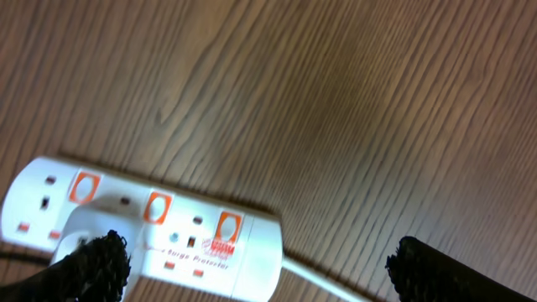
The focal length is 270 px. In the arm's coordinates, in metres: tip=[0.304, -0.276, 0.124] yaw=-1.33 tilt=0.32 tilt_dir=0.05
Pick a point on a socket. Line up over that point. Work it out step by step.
Socket: at (151, 226)
Where the gripper would land: (256, 174)
Error right in the image ≈ -0.076 m
Error up in the image ≈ -0.034 m
Image right, in the arm's axes = (cos(yaw), sin(yaw)) = (cos(-1.33), sin(-1.33)) = (0.238, -0.971)
Image up, in the arm's axes = (-sin(yaw), cos(yaw)) = (0.971, 0.238)
Move = error right × image right + error up × image up = -0.076 × (0.238, -0.971) + (-0.034) × (0.971, 0.238) = (-0.051, 0.066) m
Target = tip + move = (0.304, -0.276) + (-0.051, 0.066) = (0.253, -0.210) m
Length of the move = √((-0.051)² + 0.066²) = 0.083 m
Already lined up (within 0.02 m)? 0.083 ≥ 0.02, so no
